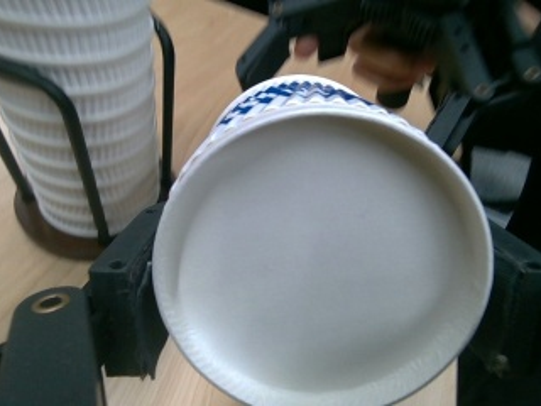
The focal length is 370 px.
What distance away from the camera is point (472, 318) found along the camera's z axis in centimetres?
6.8

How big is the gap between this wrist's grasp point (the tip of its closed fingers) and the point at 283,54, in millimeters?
117

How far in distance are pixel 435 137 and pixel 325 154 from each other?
11.0 cm

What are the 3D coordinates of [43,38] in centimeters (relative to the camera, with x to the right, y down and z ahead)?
(-8.9, -6.4, 14.0)

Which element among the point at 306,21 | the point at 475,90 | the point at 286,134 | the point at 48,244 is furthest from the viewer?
the point at 48,244

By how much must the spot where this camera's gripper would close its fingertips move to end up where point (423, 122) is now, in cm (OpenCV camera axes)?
(16.9, -10.0, 31.4)

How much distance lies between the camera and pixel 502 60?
0.559ft

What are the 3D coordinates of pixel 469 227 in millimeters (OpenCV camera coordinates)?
(36, 4, 66)

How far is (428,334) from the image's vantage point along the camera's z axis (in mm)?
72

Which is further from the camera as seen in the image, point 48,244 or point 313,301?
point 48,244

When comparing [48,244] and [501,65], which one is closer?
[501,65]

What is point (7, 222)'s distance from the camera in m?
0.237

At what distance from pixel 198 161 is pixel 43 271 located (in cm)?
20.9

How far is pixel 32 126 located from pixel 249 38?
374 mm

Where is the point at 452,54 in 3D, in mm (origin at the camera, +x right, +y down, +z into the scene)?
(83, -67, 166)

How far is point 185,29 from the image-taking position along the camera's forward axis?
0.465 meters

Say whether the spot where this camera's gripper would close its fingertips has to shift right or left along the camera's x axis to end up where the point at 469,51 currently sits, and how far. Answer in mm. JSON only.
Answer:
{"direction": "right", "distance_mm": 80}

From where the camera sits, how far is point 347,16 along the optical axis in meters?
0.188

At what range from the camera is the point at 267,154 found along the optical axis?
0.063 meters

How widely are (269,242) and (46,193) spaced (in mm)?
189

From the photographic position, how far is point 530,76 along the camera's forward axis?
0.160 meters

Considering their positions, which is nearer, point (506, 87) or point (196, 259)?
point (196, 259)

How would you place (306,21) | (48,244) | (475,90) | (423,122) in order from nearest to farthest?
(475,90), (306,21), (48,244), (423,122)

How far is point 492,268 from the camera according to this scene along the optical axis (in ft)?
0.219

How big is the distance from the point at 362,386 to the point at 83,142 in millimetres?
157

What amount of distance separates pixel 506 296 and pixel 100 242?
217 mm

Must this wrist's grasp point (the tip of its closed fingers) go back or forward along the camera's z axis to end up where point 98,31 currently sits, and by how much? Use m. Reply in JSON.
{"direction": "forward", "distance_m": 0.033}
